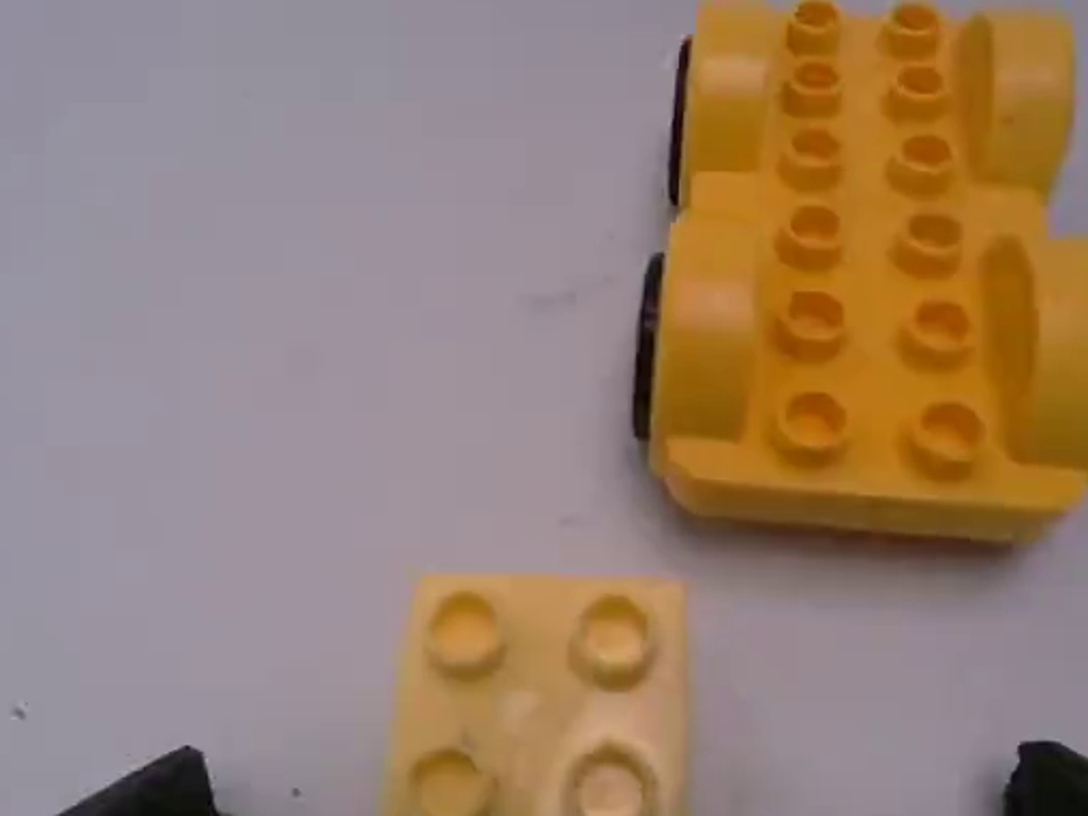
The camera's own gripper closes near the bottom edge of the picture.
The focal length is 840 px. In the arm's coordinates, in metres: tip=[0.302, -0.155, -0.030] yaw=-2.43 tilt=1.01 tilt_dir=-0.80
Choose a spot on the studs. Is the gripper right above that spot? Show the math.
Studs: at (613, 795)
Spot straight below the gripper: (615, 791)
Gap right in the picture ≈ 0.002 m
Gap up in the picture ≈ -0.004 m
Picture right, in the arm's axes = (cos(yaw), sin(yaw)) = (cos(-2.43), sin(-2.43)) = (-0.757, -0.653)
Picture up, in the arm's axes = (-sin(yaw), cos(yaw)) = (0.653, -0.757)
Move = gap right * picture right + gap up * picture up = 0.002 * (-0.757, -0.653) + (-0.004) * (0.653, -0.757) = (-0.004, 0.002) m
New position = tip + move = (0.302, -0.155) + (-0.004, 0.002) = (0.298, -0.153) m
Length of the move = sqrt((-0.004)^2 + 0.002^2) = 0.004 m
Lined up (within 0.02 m)? 0.004 < 0.02, so yes
